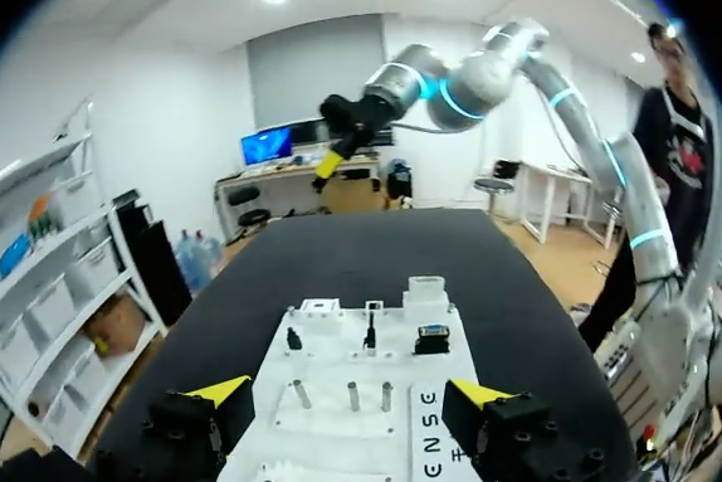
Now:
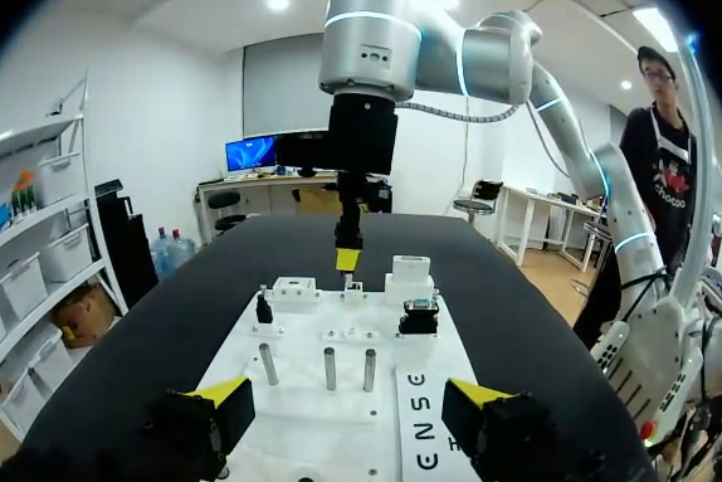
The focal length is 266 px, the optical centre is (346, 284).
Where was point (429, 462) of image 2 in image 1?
[434, 471]
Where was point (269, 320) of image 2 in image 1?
[299, 347]
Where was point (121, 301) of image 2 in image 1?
[150, 307]
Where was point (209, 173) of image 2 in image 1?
[226, 168]
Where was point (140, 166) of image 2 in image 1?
[154, 173]
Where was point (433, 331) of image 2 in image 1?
[445, 350]
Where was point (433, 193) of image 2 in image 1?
[452, 172]
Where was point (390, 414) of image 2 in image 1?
[404, 430]
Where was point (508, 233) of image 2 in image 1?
[530, 210]
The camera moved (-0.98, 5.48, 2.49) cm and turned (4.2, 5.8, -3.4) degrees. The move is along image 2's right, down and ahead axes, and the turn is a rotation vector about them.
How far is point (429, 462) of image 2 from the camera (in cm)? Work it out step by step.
In image 1: (434, 471)
Lens distortion: too large to triangulate
Depth ~ 14.3 cm
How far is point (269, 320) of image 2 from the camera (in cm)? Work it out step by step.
In image 1: (299, 347)
Lens distortion: small
Corrected for the turn = (299, 347) rotated by (-4.2, -5.8, 3.4) degrees = (265, 366)
Shift in y = 366 - 320 = 46 px
Pixels from centre = 366 - 284 = 82 px
Depth = (focal length * move down - pixels from centre * move ahead) / shift = (266 * 5.48 - 82 * 2.49) / 46 = (1457.68 - 204.18) / 46 = 1253.5 / 46 = 27.2 cm
